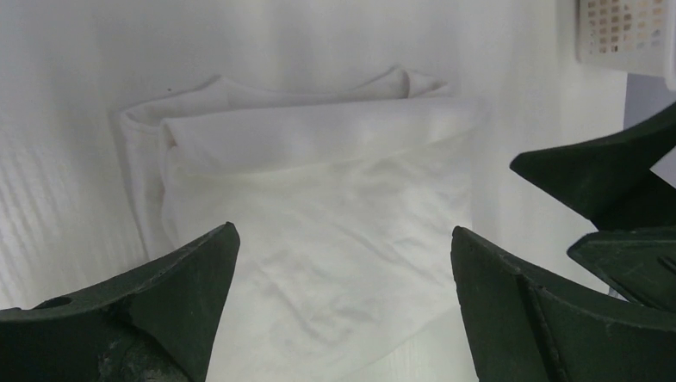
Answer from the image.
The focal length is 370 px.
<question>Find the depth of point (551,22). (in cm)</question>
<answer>approx. 42 centimeters</answer>
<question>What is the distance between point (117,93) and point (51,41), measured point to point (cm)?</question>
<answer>approx. 3 centimeters</answer>
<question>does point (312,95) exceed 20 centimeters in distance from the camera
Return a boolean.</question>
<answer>true</answer>
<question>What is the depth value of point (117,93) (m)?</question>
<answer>approx. 0.20 meters</answer>
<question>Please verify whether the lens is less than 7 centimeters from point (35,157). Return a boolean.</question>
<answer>false</answer>
